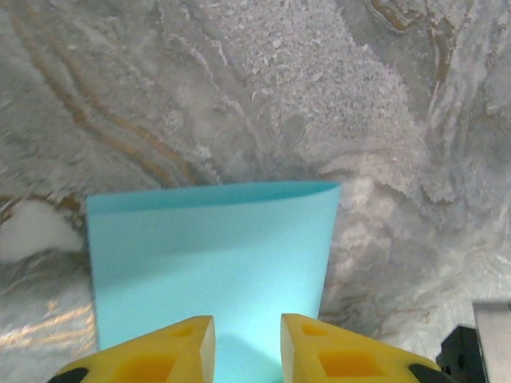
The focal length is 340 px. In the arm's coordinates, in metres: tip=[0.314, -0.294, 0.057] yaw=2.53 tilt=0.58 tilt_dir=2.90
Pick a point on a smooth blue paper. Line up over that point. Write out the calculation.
Smooth blue paper: at (235, 253)
Spot straight below the gripper: (192, 280)
Error right in the picture ≈ 0.018 m
Error up in the picture ≈ 0.008 m
Picture right, in the arm's axes = (cos(yaw), sin(yaw)) = (cos(2.53), sin(2.53)) = (-0.819, 0.574)
Picture up, in the arm's axes = (-sin(yaw), cos(yaw)) = (-0.574, -0.819)
Move = error right · picture right + error up · picture up = 0.018 · (-0.819, 0.574) + 0.008 · (-0.574, -0.819) = (-0.019, 0.004) m
Target = tip + move = (0.314, -0.294) + (-0.019, 0.004) = (0.295, -0.290) m
Length of the move = √((-0.019)² + 0.004²) = 0.019 m
Already lined up (within 0.02 m)? 0.019 < 0.02, so yes
